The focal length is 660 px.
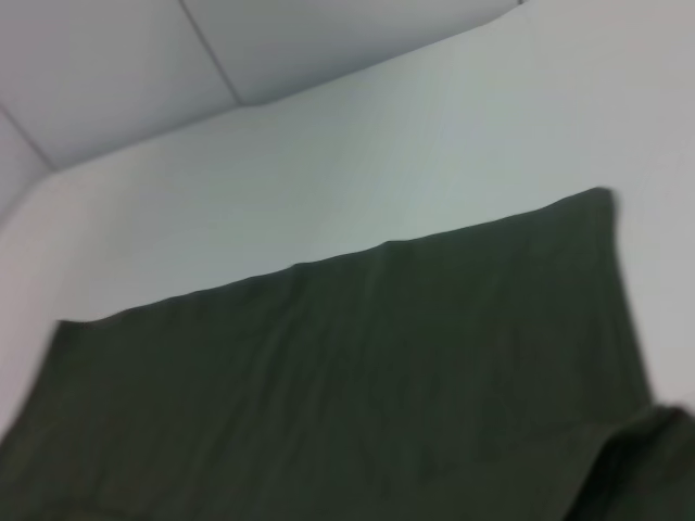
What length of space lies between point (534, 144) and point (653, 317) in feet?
0.729

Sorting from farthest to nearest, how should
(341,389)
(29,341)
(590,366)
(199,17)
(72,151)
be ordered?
(72,151), (199,17), (29,341), (341,389), (590,366)

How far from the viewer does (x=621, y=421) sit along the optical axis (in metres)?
0.330

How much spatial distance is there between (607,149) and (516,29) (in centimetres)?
29.3

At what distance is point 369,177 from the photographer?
628mm

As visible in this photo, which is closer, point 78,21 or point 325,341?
point 325,341

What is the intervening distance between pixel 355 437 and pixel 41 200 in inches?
31.26

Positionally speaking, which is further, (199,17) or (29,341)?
(199,17)

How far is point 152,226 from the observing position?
0.764m

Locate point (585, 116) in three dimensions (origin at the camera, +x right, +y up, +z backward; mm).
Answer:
(192, 122, -550)

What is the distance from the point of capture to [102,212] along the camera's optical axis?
0.864 m

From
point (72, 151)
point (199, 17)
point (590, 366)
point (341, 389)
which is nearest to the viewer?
point (590, 366)

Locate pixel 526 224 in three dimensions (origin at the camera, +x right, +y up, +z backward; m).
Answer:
(0.124, 0.028, -0.476)

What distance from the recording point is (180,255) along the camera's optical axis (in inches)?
26.68

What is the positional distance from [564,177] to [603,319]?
0.502 feet

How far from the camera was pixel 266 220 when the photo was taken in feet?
2.143

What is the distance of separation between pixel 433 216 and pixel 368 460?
0.733 ft

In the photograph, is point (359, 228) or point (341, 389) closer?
point (341, 389)

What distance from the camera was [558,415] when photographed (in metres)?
0.348

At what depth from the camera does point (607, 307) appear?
0.388 meters

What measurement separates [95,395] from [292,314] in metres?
0.187

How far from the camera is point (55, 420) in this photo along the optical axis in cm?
55.5

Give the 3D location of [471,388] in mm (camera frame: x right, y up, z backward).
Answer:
(69, -73, -387)
